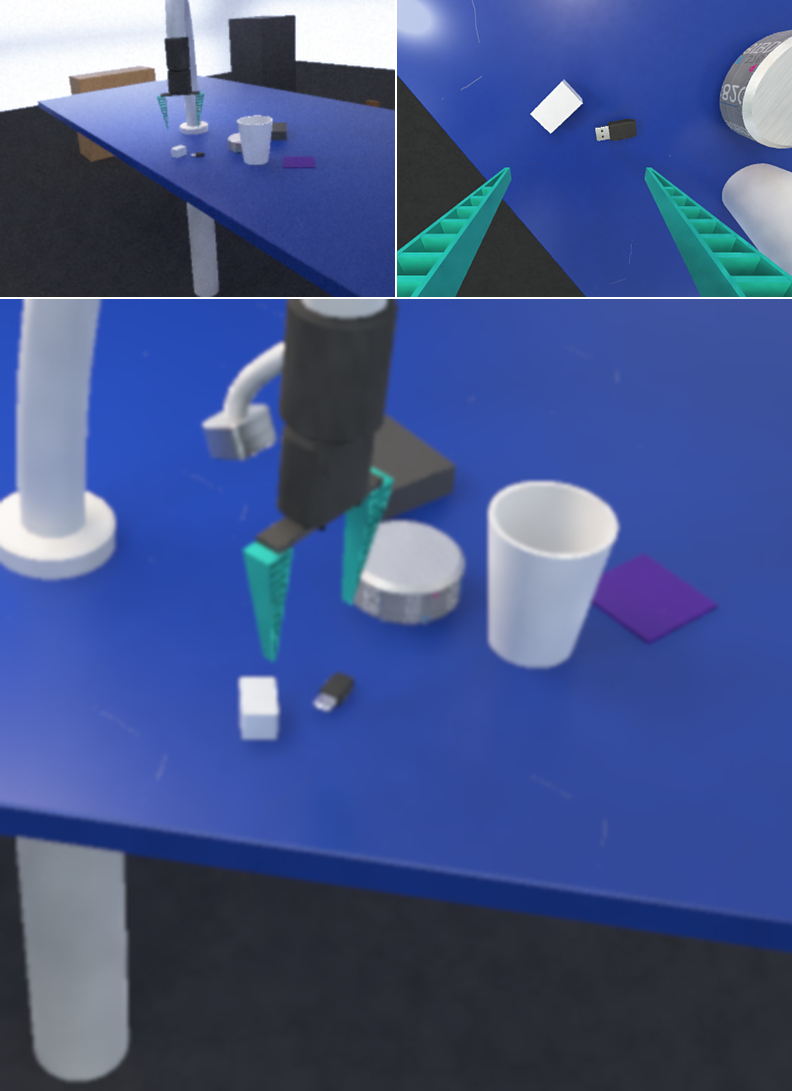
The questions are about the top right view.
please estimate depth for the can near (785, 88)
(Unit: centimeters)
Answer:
~15.6 centimeters
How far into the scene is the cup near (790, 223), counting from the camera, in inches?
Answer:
~6.1 inches
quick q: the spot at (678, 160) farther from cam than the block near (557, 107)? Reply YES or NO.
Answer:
YES
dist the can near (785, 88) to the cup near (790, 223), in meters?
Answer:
~0.093 meters
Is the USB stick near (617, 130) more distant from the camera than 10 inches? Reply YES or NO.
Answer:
NO
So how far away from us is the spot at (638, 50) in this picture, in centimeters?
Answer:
~17.1 centimeters
